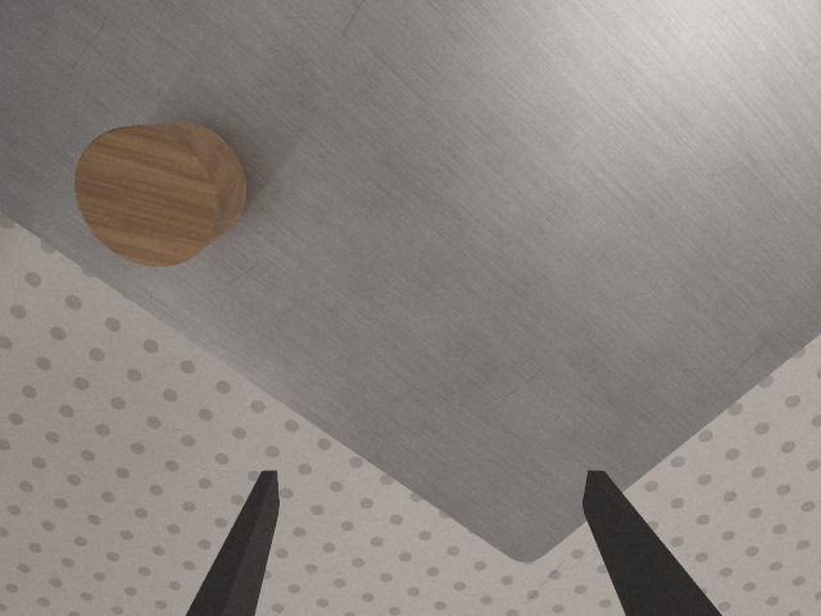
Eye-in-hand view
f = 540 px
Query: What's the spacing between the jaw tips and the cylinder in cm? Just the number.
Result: 11.2
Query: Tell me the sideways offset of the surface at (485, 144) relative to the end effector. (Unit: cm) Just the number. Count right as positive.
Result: 2.3
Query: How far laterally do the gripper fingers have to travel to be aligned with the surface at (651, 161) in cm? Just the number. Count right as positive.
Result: 7.8
